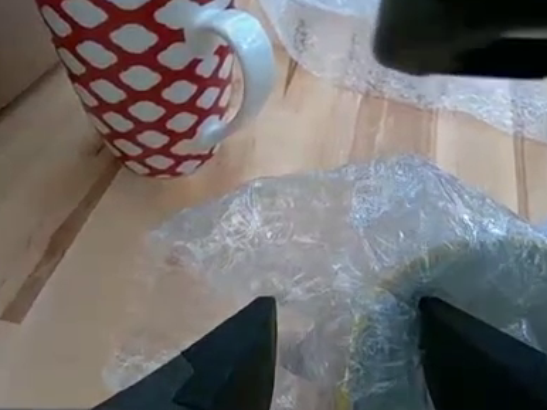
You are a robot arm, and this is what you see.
Q1. Moving the mug the greatest distance sideways to touch a side border, which border, right or left, would it touch?
A1. right

Q2. To move the mug off the picture by the shortest route, should it be slid right or left?
A2. left

